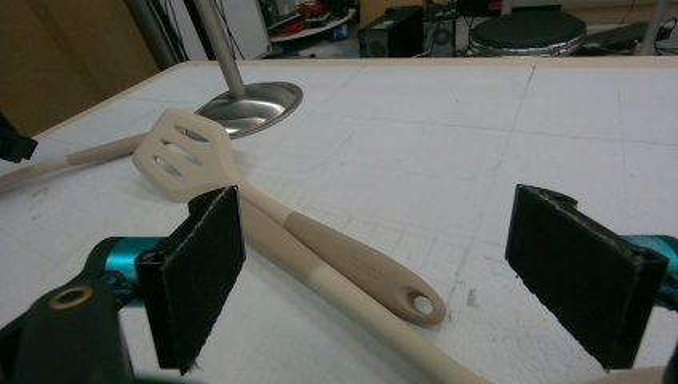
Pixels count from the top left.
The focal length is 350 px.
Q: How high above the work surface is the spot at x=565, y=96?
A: Its height is 0.0 centimetres.
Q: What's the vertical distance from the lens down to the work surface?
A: It's 16.4 centimetres up.
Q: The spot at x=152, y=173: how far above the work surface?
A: Its height is 2.0 centimetres.
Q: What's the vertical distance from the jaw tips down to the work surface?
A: The tips are 8.8 centimetres up.
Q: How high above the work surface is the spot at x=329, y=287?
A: Its height is 1.7 centimetres.
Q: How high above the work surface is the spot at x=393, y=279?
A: It's 1.9 centimetres up.
